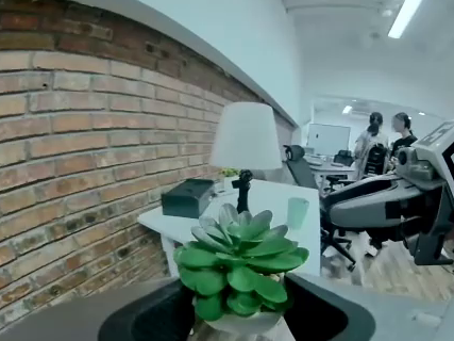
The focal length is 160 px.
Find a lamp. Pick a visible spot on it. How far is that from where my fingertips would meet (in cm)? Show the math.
Where the fingertips would meet: at (252, 268), depth ≈ 11.0 cm
Lamp: at (247, 141), depth ≈ 38.6 cm
Forward = object depth − fingertip depth = 38.6 − 11.0 = 27.6 cm
Right of the fingertips ≈ 0.7 cm
Down from the fingertips ≈ -18.4 cm
Straight-line distance = √(forward² + right² + down²) = √(27.6² + 0.7² + (-18.4)²) = 33.2 cm
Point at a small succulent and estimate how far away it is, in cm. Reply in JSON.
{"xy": [235, 259], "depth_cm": 8.9}
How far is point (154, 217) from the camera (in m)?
0.54
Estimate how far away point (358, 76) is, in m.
2.35
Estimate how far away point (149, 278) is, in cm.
65.7
